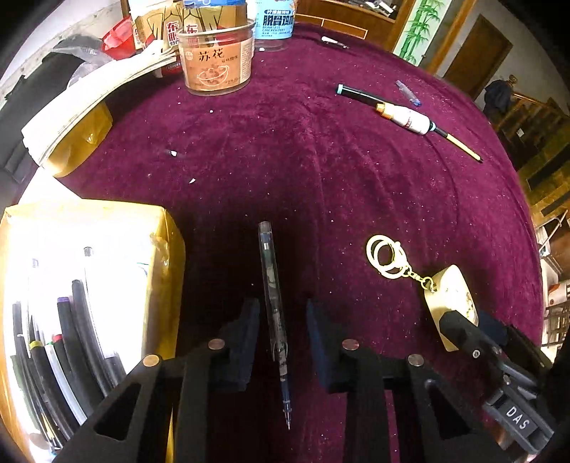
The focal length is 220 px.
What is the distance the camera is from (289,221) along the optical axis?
0.151 metres

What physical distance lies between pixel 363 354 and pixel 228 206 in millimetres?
125

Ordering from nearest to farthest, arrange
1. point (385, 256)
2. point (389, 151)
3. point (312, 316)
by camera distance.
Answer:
point (312, 316)
point (385, 256)
point (389, 151)

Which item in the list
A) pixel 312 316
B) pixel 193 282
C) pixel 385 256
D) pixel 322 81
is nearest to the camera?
pixel 312 316

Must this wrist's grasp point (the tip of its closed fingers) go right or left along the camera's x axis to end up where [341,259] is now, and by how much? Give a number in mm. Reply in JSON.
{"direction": "right", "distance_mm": 41}

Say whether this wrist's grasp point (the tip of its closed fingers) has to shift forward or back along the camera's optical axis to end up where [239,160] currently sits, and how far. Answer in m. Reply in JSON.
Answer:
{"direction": "forward", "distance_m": 0.034}

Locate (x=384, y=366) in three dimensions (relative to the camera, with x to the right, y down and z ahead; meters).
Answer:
(0.038, 0.045, 0.066)

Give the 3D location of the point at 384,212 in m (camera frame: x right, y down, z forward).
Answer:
(0.085, -0.027, 0.165)

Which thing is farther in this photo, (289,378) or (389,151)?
(389,151)

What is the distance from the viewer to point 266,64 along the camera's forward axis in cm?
23.0

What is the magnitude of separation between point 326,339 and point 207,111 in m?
0.221

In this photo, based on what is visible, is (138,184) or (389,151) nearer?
(138,184)

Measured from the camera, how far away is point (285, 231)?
0.148 m

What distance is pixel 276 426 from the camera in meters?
0.103

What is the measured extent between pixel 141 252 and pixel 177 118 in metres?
0.144

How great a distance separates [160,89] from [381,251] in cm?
30.8

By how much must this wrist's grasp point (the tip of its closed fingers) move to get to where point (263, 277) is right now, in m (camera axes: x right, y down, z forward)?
(-0.011, -0.015, 0.003)

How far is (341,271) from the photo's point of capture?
143 mm

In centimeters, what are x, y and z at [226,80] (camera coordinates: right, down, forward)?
(-5.9, -17.6, 17.9)

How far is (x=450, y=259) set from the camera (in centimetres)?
16.0

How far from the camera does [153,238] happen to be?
0.304 ft

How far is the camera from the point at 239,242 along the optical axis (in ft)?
0.465

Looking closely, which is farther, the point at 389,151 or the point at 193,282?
the point at 389,151

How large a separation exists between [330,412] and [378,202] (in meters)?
0.163

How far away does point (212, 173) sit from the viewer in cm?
15.7

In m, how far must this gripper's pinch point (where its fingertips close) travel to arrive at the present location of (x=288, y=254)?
0.032

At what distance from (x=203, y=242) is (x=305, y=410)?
12.9 cm
